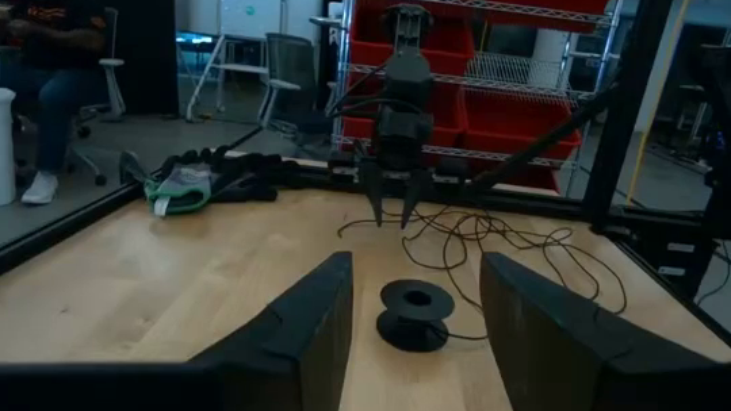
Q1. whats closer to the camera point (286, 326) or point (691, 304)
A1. point (286, 326)

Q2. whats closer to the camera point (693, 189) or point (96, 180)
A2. point (96, 180)

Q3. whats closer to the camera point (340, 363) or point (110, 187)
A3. point (340, 363)

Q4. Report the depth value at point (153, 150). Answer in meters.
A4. 3.18 meters

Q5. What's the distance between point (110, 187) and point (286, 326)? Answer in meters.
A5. 3.07 meters

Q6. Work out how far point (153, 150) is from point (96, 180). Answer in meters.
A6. 0.46 meters

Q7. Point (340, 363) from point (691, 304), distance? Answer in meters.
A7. 0.56 meters

